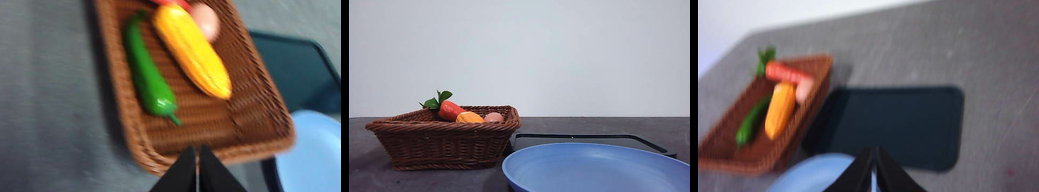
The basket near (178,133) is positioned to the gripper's left.
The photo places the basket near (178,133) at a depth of 349mm.
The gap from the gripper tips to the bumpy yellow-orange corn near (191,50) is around 254mm.
